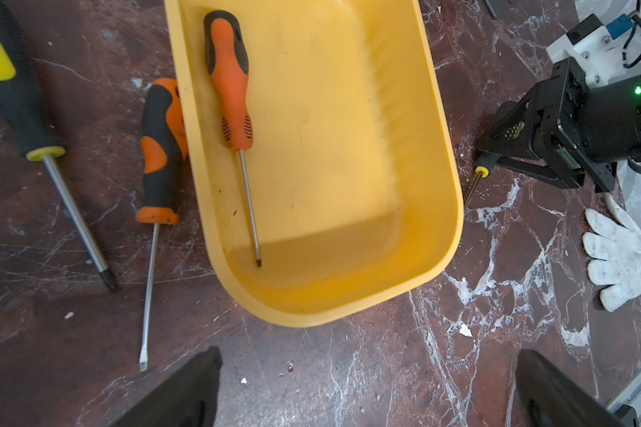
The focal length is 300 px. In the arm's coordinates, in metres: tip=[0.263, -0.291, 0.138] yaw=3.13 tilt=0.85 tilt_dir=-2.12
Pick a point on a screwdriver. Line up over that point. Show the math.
Screwdriver: at (10, 75)
Where the gripper would land: (300, 333)
Offset right in the image ≈ -0.134 m
Offset up in the image ≈ 0.114 m
Image right, in the arm's axes = (cos(yaw), sin(yaw)) = (cos(3.13), sin(3.13)) = (-1.000, 0.012)
Image up, in the arm's axes = (-sin(yaw), cos(yaw)) = (-0.012, -1.000)
Move = offset right · image right + offset up · image up = -0.134 · (-1.000, 0.012) + 0.114 · (-0.012, -1.000) = (0.133, -0.116) m
New position = tip + move = (0.263, -0.291) + (0.133, -0.116) = (0.396, -0.407) m
Length of the move = √(0.133² + (-0.116)²) = 0.176 m
Lined up before moving (within 0.02 m)? 0.176 ≥ 0.02, so no
